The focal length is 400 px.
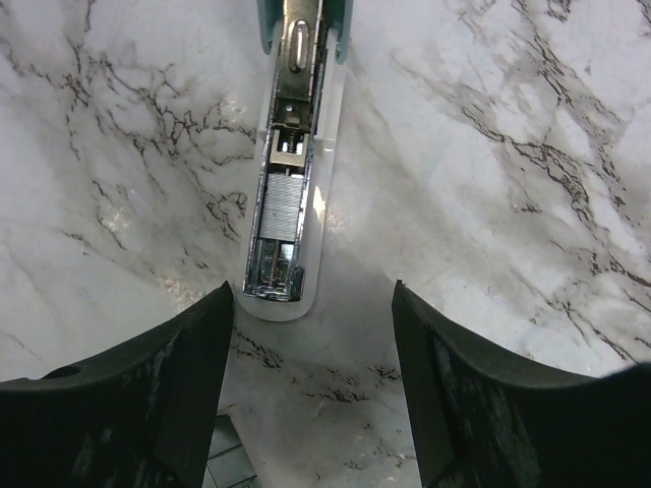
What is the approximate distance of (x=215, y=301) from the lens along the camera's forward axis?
13.0cm

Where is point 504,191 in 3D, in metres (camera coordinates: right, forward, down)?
(0.070, 0.158, -0.022)

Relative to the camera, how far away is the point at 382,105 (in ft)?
0.520

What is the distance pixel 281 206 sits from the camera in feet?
0.436

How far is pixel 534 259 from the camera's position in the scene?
0.157m

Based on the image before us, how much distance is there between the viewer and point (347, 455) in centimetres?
15.2

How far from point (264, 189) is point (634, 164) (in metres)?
0.147

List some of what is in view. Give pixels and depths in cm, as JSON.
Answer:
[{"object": "staples", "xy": [285, 207], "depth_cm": 13.3}]

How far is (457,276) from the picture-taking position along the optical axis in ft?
0.512

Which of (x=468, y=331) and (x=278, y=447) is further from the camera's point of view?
(x=278, y=447)

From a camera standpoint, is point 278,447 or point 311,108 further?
point 278,447

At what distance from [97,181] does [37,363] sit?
7.4 centimetres

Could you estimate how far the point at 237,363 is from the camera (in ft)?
0.502

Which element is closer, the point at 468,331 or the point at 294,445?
the point at 468,331

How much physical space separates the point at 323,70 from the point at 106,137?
92mm

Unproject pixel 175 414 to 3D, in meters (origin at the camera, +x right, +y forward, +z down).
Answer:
(-0.036, 0.094, 0.040)

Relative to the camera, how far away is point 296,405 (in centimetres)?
15.3

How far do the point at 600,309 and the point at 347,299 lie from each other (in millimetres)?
100
